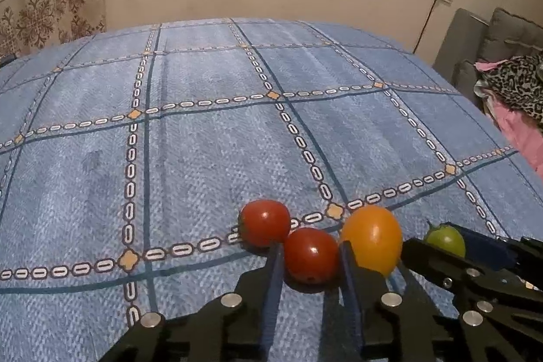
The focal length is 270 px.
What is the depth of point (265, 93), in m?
0.237
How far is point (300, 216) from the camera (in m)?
0.161
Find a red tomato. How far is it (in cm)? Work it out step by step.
Pixel: (264, 220)
Opposite edges: (238, 223), (290, 223)
Size in pixels = 290 − 238 = 52 px
Physical size ≈ 2.6 cm
Distance = focal length × physical size ÷ size in pixels = 270 × 2.6 ÷ 52 = 13.5 cm
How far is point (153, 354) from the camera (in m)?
0.050
